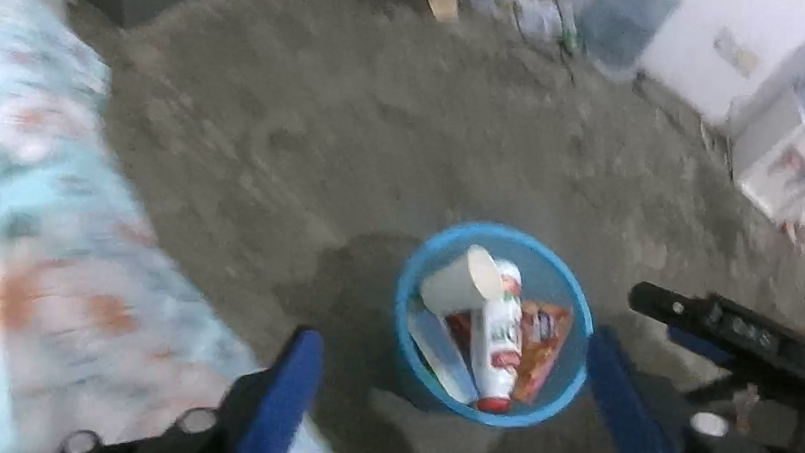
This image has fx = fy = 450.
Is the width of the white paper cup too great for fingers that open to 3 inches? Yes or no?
no
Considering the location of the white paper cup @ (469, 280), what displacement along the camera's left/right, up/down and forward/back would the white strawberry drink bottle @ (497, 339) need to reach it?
1.5 inches left, 3.1 inches up and 1.1 inches back
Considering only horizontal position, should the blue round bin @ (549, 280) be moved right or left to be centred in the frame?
left
